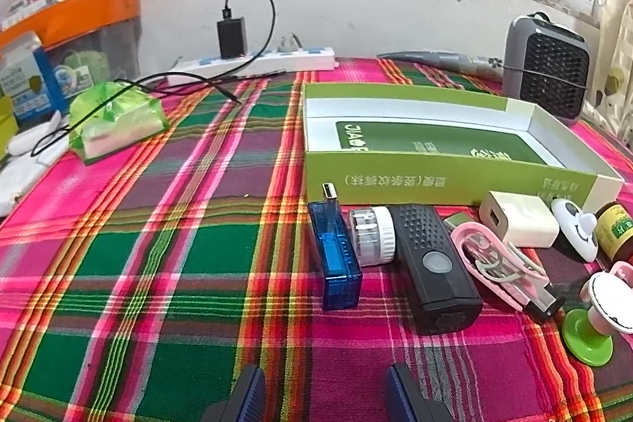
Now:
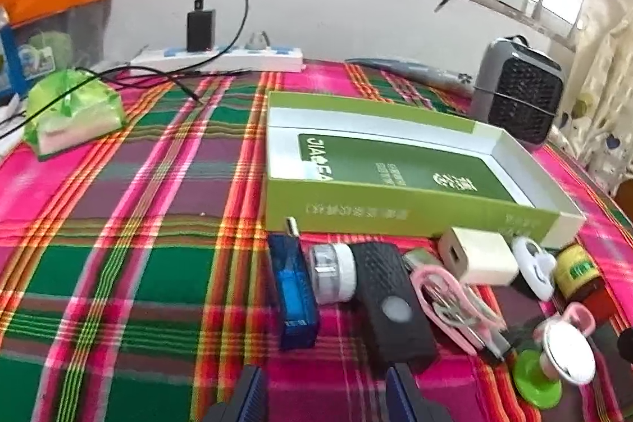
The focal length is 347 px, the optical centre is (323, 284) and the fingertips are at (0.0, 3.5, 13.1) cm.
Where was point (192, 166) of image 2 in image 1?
[234, 156]
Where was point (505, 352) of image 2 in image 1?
[552, 307]
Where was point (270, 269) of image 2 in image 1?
[312, 238]
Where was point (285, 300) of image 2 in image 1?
[326, 262]
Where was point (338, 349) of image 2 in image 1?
[382, 308]
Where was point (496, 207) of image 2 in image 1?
[533, 170]
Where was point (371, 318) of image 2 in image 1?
[413, 276]
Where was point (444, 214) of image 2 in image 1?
[482, 179]
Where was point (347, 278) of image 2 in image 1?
[388, 239]
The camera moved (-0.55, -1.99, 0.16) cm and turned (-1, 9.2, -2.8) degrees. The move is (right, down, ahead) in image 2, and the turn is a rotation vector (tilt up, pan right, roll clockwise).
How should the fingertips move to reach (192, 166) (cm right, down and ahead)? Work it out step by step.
In image 1: (234, 156)
Lens distortion: large, but it mostly cancels out here
Corrected for the turn = (234, 156) rotated by (1, -9.2, 2.8) degrees = (178, 136)
Shift in y = 136 - 166 = -30 px
Pixels from centre = 136 - 284 = -148 px
Depth = (focal length · move down - pixels from centre · move ahead) / shift = (347 · (-1.99) - (-148) · 0.16) / (-30) = (-690.53 - (-23.68)) / (-30) = -666.85 / (-30) = 22.2 cm
Right of the camera ≈ -9.3 cm
Down from the camera ≈ -8.3 cm
From the fingertips = (right, down, depth) - fingertips = (-9.3, -8.3, 22.2) - (0.0, 3.5, 13.1) = (-9.3, -11.8, 9.1) cm
Is that point where the fingertips would close? no
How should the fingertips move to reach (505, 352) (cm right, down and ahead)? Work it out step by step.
In image 1: (552, 307)
Lens distortion: large, but it mostly cancels out here
Corrected for the turn = (552, 307) rotated by (1, -9.2, 2.8) degrees = (478, 308)
Shift in y = 308 - 352 = -44 px
Pixels from centre = 308 - 284 = 24 px
Depth = (focal length · move down - pixels from centre · move ahead) / shift = (347 · (-1.99) - 24 · 0.16) / (-44) = (-690.53 - 3.84) / (-44) = -694.37 / (-44) = 15.8 cm
Right of the camera ≈ 9.3 cm
Down from the camera ≈ 3.5 cm
From the fingertips = (right, down, depth) - fingertips = (9.3, 3.5, 15.8) - (0.0, 3.5, 13.1) = (9.3, 0.0, 2.7) cm
Is that point where the fingertips would close? no
